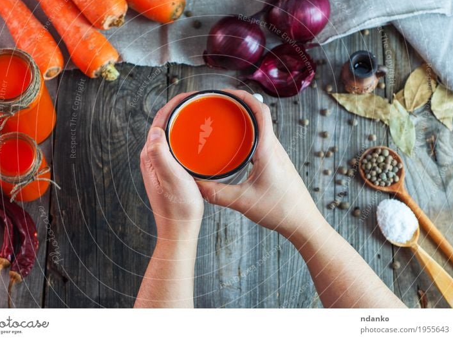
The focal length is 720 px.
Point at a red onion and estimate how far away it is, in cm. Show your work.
Location: (285, 71)
Edges: (248, 78), (313, 60)
Span in the image = sqrt((313 - 248)^2 + (78 - 60)^2) = 67 px
Physical span ≈ 7.1 cm
Depth = focal length * physical span / span in the image = 720 * 7.1 / 67 = 76.3 cm
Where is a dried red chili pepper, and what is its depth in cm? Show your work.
Location: (26, 241)
Edges: (10, 306), (15, 203)
Span in the image = sqrt((15 - 10)^2 + (306 - 203)^2) = 103 px
Physical span ≈ 10.4 cm
Depth = focal length * physical span / span in the image = 720 * 10.4 / 103 = 72.7 cm
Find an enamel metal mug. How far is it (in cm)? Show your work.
Location: (213, 136)
Edges: (184, 98), (243, 176)
Span in the image = sqrt((243 - 184)^2 + (176 - 98)^2) = 98 px
Physical span ≈ 8.8 cm
Depth = focal length * physical span / span in the image = 720 * 8.8 / 98 = 64.7 cm
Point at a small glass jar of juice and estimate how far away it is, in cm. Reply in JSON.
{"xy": [15, 94], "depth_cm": 68.0}
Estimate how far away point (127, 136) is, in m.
0.76
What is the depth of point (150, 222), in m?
0.75
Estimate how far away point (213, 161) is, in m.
0.65
